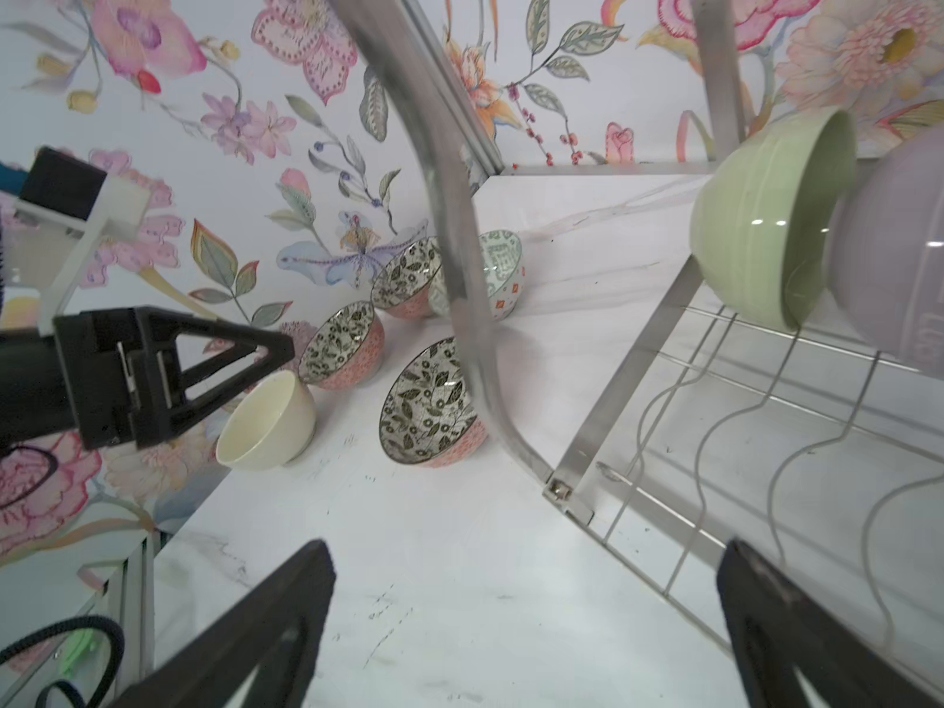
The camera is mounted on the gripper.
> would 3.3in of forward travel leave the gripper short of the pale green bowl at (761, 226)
yes
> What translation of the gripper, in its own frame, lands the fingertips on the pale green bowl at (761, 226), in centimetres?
Shift 12.1cm to the right, 4.5cm up and 13.3cm forward.
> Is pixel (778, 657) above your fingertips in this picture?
No.
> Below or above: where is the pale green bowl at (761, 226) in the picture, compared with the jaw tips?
The pale green bowl at (761, 226) appears above the jaw tips in the picture.
